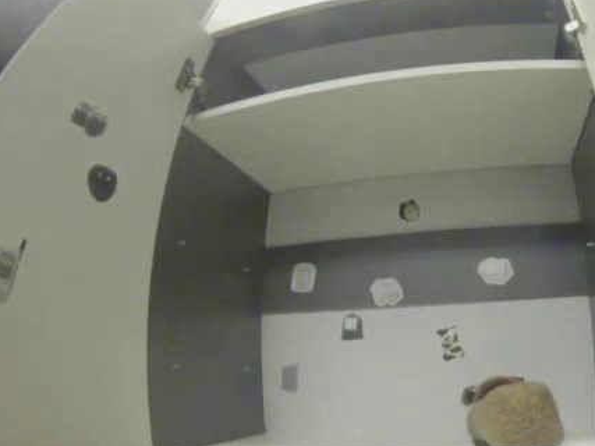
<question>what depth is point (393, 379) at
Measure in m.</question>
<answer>Roughly 0.591 meters.</answer>
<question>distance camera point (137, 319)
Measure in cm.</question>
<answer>Roughly 45.6 centimeters.</answer>
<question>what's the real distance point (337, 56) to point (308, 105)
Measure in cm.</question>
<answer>Roughly 18.7 centimeters.</answer>
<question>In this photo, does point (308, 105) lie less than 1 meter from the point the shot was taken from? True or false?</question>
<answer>True.</answer>
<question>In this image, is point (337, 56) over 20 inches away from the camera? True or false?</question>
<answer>True.</answer>
